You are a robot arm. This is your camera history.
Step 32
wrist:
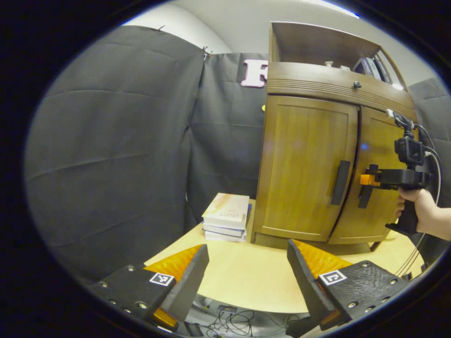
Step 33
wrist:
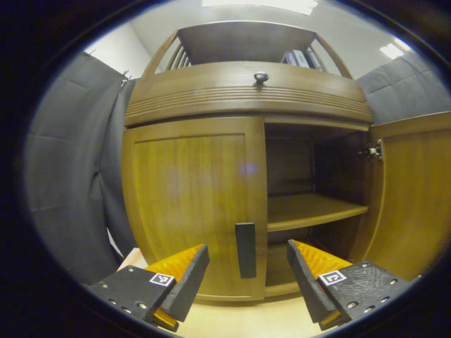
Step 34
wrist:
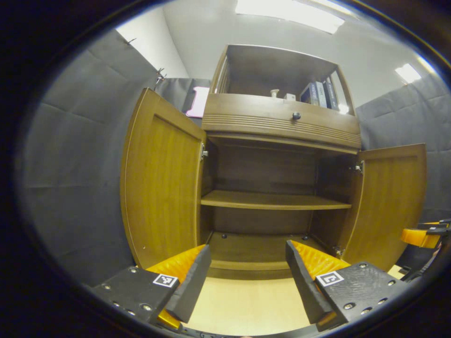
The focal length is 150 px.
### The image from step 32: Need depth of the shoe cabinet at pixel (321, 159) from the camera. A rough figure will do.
36 centimeters

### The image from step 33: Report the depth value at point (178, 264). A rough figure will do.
10 centimeters

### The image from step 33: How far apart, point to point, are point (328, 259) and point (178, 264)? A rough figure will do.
13 centimeters

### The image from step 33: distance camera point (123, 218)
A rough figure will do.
59 centimeters

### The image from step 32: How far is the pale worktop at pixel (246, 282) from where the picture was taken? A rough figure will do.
35 centimeters

